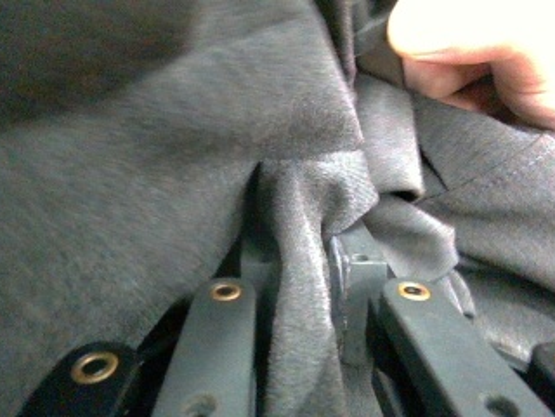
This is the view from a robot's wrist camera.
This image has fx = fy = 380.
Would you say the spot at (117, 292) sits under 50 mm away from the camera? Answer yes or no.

no

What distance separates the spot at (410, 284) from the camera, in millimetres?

The spot at (410, 284) sits about 76 mm away.

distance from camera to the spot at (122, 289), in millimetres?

It's 82 mm away.

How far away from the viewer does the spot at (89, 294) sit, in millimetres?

Looks like 80 mm.

